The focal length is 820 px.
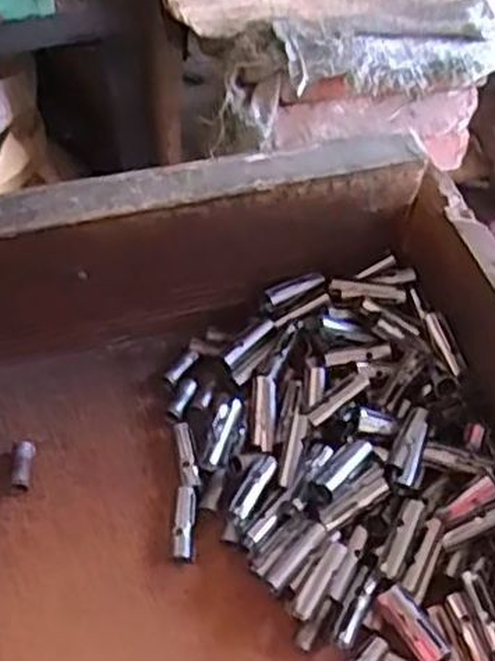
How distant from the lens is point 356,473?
1.268 ft

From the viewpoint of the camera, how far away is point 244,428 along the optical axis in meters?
0.426

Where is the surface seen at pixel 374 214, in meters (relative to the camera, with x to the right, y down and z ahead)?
(0.068, -0.062, 0.440)

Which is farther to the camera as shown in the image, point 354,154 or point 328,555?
point 354,154

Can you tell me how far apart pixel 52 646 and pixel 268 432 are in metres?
0.144

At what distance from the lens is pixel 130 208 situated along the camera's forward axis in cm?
38.3

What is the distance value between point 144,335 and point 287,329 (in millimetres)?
82

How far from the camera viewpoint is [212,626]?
1.237ft

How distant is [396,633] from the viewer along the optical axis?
36.8cm

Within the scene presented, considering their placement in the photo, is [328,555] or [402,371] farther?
[402,371]

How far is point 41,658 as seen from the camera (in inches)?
14.38

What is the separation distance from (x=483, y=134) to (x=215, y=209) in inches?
33.60

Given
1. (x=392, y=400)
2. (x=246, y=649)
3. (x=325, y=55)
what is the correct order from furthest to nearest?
(x=325, y=55), (x=392, y=400), (x=246, y=649)

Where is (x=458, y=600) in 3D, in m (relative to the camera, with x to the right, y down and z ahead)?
(0.099, 0.127, 0.377)

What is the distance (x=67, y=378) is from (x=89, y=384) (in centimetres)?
1.3

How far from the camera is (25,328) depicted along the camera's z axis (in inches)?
17.27

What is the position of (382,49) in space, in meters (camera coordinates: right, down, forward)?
(0.133, -0.276, 0.812)

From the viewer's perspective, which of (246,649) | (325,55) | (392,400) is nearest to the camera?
(246,649)

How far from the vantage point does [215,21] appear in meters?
0.802

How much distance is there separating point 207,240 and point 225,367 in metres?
0.069

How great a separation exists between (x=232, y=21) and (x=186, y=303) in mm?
445

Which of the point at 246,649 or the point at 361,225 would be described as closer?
the point at 246,649

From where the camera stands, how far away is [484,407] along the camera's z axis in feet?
1.337
